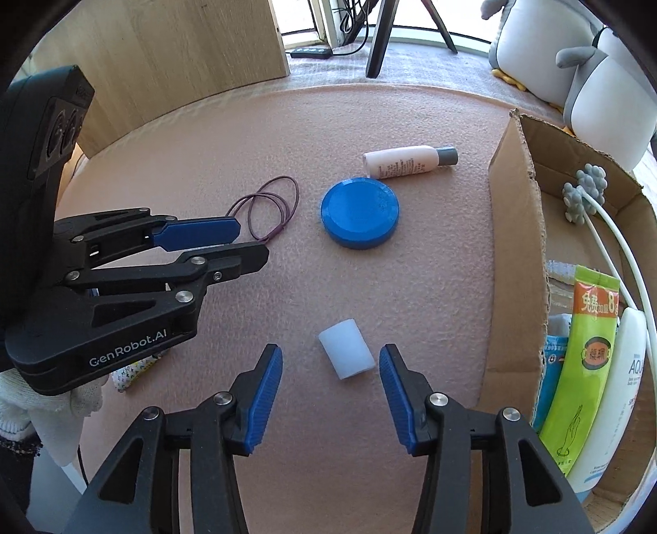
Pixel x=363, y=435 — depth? 12.5 centimeters.
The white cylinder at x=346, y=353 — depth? 12.7 centimeters.
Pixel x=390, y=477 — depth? 11.4 centimeters.
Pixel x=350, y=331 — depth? 13.2 centimeters.
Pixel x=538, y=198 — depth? 8.1 centimeters.
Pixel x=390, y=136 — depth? 18.3 centimeters.
